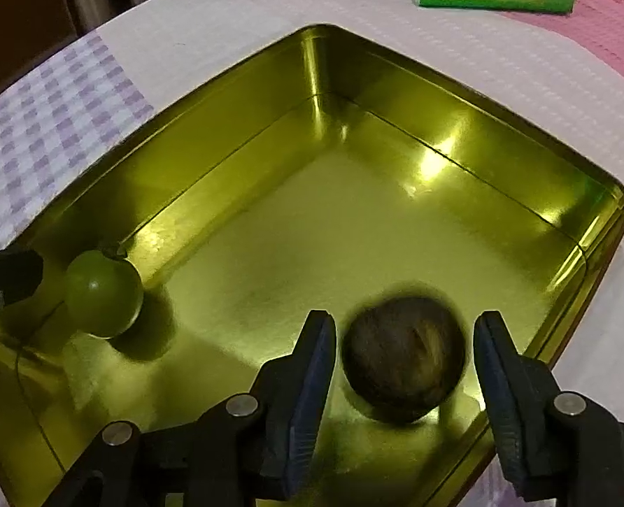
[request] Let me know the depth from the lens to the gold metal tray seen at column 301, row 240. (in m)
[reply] The depth is 0.19 m.
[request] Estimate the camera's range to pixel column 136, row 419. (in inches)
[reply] 6 in or so.
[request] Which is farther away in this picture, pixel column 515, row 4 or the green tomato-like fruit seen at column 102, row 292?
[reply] Pixel column 515, row 4, by depth.
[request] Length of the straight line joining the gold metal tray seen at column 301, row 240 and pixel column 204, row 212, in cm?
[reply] ~5 cm
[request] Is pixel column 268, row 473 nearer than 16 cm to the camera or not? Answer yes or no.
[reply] Yes
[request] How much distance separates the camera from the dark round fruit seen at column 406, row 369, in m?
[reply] It's about 0.10 m away.
